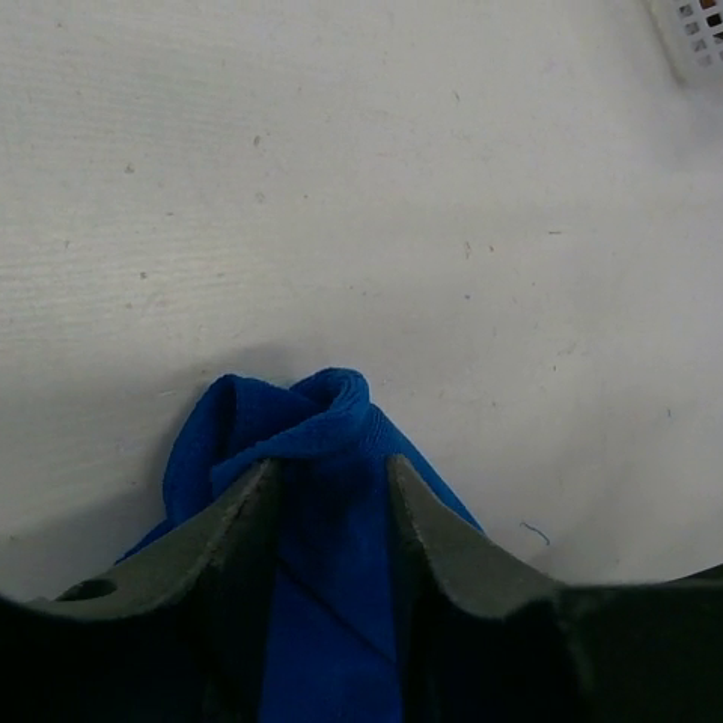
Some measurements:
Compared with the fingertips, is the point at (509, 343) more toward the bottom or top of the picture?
top
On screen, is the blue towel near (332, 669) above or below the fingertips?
below
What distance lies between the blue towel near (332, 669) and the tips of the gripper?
~7.7 centimetres
